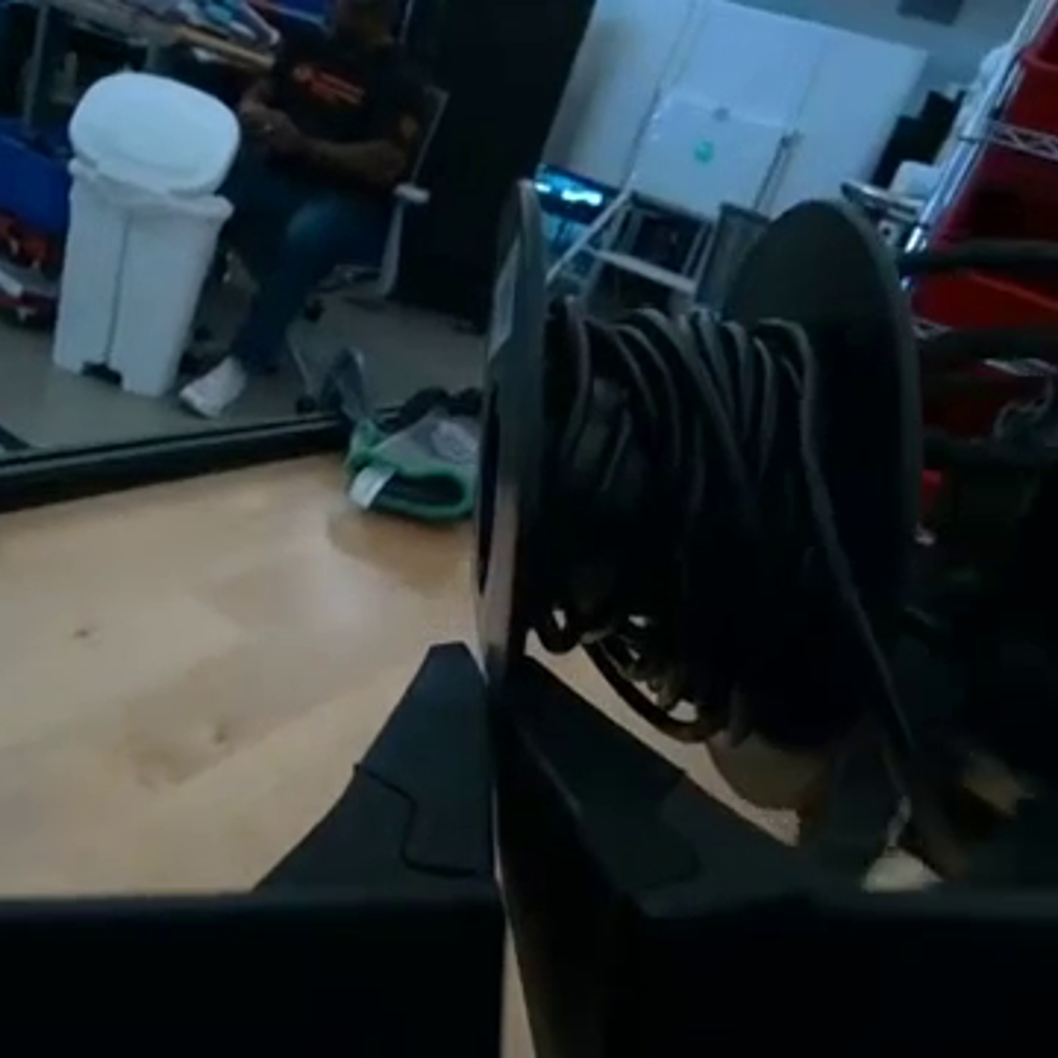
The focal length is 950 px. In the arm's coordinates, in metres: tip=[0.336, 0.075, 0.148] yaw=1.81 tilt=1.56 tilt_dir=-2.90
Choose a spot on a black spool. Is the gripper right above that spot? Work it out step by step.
Black spool: at (730, 474)
Where the gripper would land: (499, 702)
Gap right in the picture ~ 0.017 m
Gap up in the picture ~ 0.009 m
Picture right, in the arm's axes = (cos(yaw), sin(yaw)) = (cos(1.81), sin(1.81)) = (-0.237, 0.972)
Picture up, in the arm's axes = (-sin(yaw), cos(yaw)) = (-0.972, -0.237)
Move = gap right * picture right + gap up * picture up = 0.017 * (-0.237, 0.972) + 0.009 * (-0.972, -0.237) = (-0.013, 0.014) m
Goal = tip + move = (0.336, 0.075) + (-0.013, 0.014) = (0.323, 0.089) m
Length of the move = sqrt((-0.013)**2 + 0.014**2) = 0.019 m
Lined up (within 0.02 m)? 0.019 < 0.02, so yes
